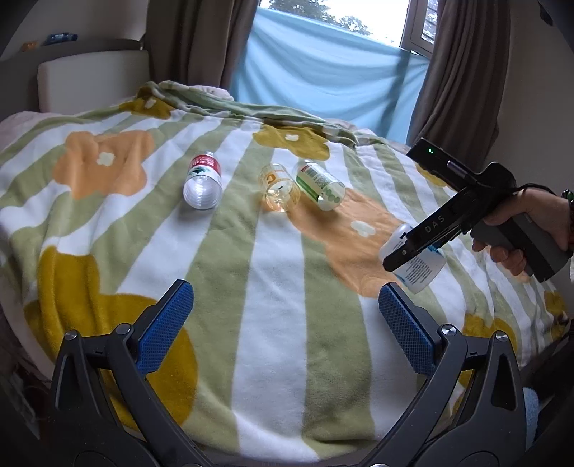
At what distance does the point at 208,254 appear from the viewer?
27.0 cm

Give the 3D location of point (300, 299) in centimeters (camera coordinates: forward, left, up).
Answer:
(24.9, -1.5, -9.2)

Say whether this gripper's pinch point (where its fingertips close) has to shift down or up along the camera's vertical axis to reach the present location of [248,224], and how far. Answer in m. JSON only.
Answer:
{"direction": "up", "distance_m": 0.029}

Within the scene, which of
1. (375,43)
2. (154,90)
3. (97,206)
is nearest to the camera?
(97,206)

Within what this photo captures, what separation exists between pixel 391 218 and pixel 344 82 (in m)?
0.98

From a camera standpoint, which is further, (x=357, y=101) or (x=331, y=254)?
(x=357, y=101)

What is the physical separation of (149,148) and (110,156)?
0.10m

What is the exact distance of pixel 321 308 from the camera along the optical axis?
9.55 inches

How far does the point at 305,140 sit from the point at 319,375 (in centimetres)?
63.3

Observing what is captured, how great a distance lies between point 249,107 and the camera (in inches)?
30.32

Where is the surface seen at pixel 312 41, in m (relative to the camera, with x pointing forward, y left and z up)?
(0.899, -0.134, 0.965)

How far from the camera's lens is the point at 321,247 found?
32.9 cm

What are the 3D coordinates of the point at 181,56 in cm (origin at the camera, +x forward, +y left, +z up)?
(78.1, 52.9, 82.0)

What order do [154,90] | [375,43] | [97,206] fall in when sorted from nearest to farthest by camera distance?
[97,206] < [154,90] < [375,43]

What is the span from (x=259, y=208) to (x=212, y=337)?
236 millimetres

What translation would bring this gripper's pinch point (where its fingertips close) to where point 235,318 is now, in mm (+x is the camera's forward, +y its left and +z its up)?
(80, 54, -67)

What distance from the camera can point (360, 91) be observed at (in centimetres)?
106.3

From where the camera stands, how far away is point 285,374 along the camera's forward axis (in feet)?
0.57

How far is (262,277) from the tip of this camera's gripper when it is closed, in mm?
138

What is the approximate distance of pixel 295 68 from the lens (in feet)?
3.28

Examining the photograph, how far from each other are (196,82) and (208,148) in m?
0.66

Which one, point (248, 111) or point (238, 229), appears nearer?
point (238, 229)

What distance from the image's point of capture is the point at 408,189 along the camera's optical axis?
0.56 meters

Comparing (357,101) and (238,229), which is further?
(357,101)

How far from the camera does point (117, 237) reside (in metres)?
0.24

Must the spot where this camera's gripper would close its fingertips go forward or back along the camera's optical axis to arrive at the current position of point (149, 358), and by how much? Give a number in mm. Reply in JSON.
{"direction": "back", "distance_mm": 69}

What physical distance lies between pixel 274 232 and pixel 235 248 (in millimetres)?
70
